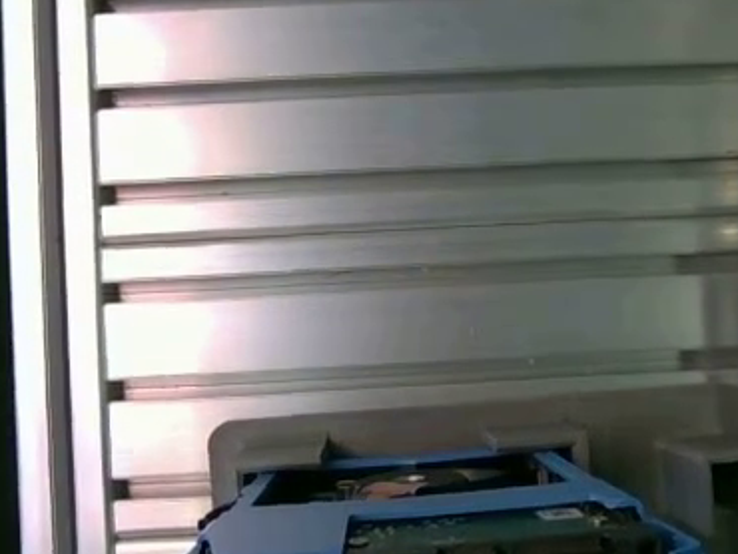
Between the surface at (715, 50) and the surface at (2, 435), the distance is 109.2 centimeters.
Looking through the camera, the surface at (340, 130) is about 32.7 centimeters away.
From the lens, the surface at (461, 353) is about 32.1 centimeters away.
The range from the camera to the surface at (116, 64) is 32.9 centimeters.
